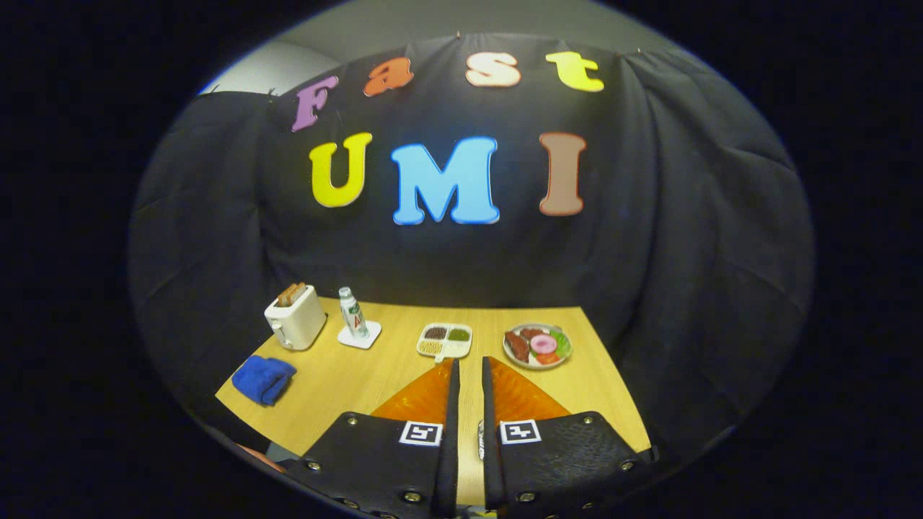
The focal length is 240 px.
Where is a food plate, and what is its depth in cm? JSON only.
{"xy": [443, 341], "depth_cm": 68.7}
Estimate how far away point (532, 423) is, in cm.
6.7
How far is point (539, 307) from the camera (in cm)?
82.8
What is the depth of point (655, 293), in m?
0.610
